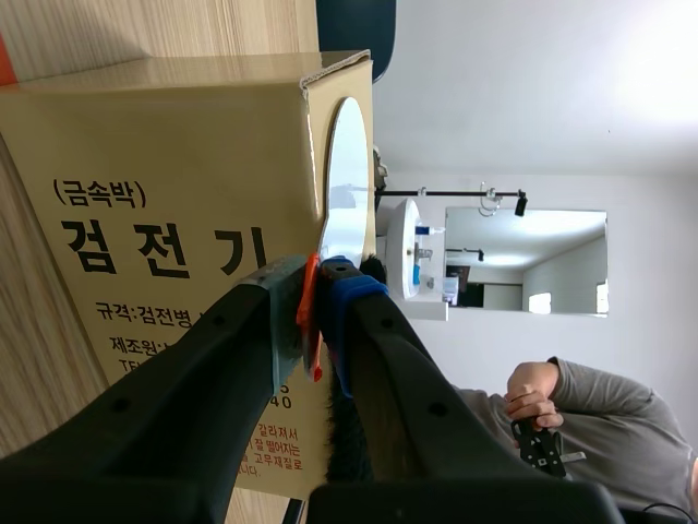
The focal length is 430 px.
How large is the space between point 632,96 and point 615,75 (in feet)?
0.561

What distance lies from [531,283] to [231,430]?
325.5cm

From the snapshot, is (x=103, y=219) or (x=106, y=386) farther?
(x=106, y=386)

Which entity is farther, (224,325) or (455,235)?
(455,235)

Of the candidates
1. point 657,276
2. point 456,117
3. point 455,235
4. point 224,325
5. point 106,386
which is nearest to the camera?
point 224,325

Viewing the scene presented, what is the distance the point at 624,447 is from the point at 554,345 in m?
1.625

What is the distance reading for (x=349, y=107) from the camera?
0.147 m

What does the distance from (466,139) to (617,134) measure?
67.2 cm

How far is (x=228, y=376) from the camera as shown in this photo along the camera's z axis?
79mm

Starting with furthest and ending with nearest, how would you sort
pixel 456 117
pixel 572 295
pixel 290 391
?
pixel 572 295 → pixel 456 117 → pixel 290 391

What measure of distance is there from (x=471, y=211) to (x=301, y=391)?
252.9 centimetres

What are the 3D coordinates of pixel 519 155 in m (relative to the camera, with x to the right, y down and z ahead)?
(0.859, -0.543, 2.224)

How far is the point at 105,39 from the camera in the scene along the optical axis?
175 millimetres

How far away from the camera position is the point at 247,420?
8.8 centimetres

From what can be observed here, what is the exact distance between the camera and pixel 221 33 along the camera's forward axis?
0.268m

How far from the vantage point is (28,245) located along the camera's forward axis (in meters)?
0.145

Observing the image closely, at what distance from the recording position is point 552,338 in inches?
91.56

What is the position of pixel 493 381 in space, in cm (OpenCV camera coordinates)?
(76.5, 67.8, 235.9)

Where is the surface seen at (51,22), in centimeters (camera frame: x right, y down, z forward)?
(-11.0, -8.6, 15.3)

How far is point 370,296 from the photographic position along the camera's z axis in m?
0.101

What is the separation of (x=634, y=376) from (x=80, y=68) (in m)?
2.649

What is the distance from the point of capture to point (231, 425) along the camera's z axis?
0.081 metres

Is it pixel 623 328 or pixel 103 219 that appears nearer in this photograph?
pixel 103 219
